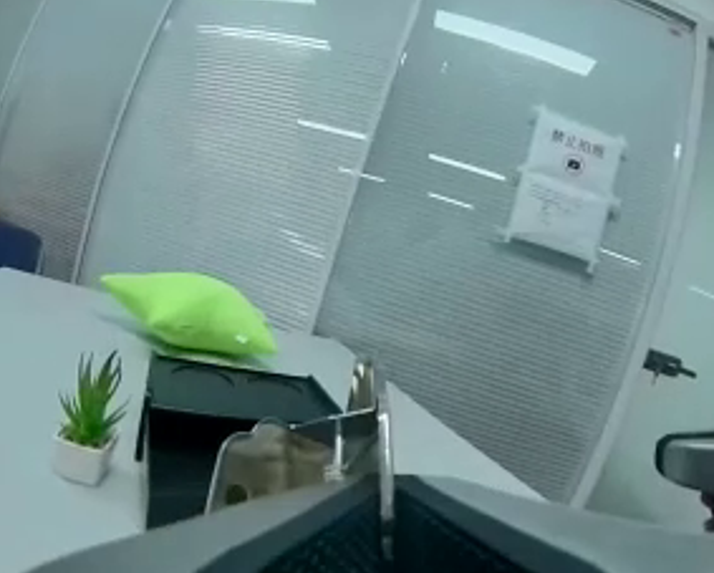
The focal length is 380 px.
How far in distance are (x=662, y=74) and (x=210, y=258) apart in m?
1.787

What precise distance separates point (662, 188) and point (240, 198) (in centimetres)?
147.1

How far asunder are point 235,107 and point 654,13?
5.432ft

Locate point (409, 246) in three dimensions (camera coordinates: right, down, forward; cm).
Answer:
(17.0, -13.1, 121.2)

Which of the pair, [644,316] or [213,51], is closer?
[644,316]

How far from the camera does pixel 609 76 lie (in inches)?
42.39

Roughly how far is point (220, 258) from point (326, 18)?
3.198 ft

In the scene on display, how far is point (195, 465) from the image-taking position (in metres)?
0.366

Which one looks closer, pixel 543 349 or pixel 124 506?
pixel 124 506

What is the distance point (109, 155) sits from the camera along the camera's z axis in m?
1.405

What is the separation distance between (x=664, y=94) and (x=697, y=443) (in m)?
1.496

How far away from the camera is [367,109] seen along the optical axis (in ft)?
4.036

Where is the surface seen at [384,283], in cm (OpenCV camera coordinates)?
(9.0, -0.8, 122.9)

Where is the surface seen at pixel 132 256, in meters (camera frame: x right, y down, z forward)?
(-0.883, -0.118, 1.389)

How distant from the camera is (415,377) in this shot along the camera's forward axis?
1213mm

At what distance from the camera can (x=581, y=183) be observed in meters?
1.099

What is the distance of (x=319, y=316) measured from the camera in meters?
1.268

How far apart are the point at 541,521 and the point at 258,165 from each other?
137.3cm

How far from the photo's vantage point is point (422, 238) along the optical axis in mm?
1205

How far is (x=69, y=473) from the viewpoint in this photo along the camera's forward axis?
11.36 inches

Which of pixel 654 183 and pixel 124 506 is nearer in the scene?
pixel 124 506
